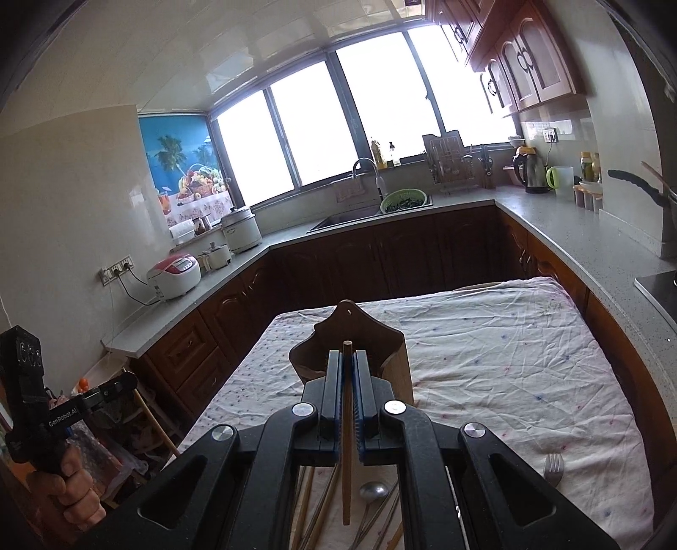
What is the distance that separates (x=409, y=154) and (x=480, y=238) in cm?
96.4

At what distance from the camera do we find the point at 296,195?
2.077m

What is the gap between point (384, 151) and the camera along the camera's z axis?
1.714 metres

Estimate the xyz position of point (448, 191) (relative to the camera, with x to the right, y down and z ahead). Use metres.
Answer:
(0.698, -0.662, 1.564)

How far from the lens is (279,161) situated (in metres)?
2.126

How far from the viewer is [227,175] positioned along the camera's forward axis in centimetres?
224.4

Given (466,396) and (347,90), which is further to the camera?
(347,90)

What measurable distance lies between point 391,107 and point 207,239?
178.8cm

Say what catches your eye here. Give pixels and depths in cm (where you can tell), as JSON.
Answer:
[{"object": "sink", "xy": [360, 216]}, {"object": "fork", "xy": [553, 466]}, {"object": "spoon", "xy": [373, 493], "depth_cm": 24.9}, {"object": "kettle", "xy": [529, 174], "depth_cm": 104.9}]

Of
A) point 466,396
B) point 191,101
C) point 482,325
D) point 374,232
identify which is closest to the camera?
point 466,396

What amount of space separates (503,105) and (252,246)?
1963 mm

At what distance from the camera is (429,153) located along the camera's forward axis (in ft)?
4.853

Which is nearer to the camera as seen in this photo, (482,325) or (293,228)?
(482,325)

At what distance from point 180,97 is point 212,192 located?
0.997 meters

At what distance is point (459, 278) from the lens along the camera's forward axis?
4.613 ft

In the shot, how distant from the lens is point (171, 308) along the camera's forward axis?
44.04 inches

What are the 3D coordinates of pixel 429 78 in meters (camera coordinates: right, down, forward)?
(0.664, -1.659, 1.448)

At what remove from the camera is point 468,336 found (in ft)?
1.491
